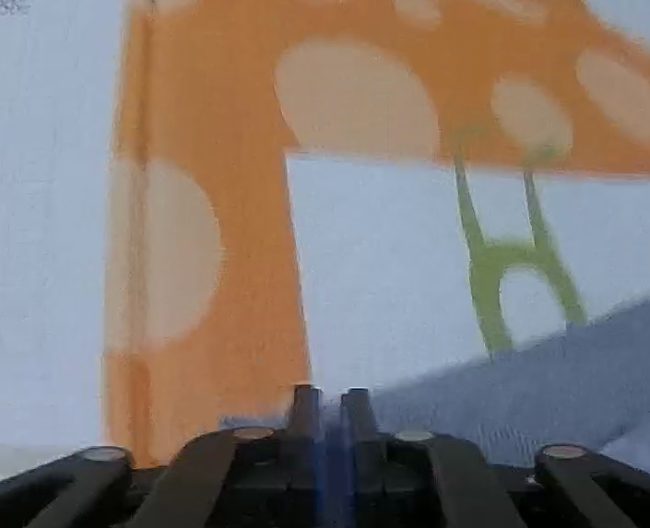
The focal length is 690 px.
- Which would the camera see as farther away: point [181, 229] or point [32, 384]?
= point [181, 229]
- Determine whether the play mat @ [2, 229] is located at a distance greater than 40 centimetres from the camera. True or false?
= False
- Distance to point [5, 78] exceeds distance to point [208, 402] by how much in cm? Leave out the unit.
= 5.4
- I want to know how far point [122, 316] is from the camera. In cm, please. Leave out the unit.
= 21.9
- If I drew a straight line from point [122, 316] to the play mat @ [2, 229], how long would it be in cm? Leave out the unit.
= 5.6
